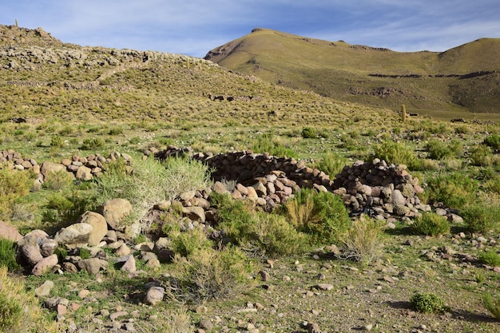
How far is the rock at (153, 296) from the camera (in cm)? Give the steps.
Endpoints: (145, 295), (164, 295)
True span ≈ 22.2 cm
Span in pixels = 164 − 145 = 19 px
Focal length ≈ 390 px
Distance = focal length × true span ÷ span in pixels = 390 × 22.2 ÷ 19 = 455.7 cm
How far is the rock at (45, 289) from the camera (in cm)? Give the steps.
Endpoints: (36, 295), (53, 281)
True span ≈ 26.5 cm
Span in pixels = √((53 − 36)² + (295 − 281)²) = 22 px
Distance = focal length × true span ÷ span in pixels = 390 × 26.5 ÷ 22 = 469.8 cm
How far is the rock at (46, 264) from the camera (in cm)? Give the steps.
Endpoints: (32, 274), (57, 255)
True span ≈ 41.8 cm
Span in pixels = √((57 − 32)² + (274 − 255)²) = 31 px
Distance = focal length × true span ÷ span in pixels = 390 × 41.8 ÷ 31 = 525.9 cm
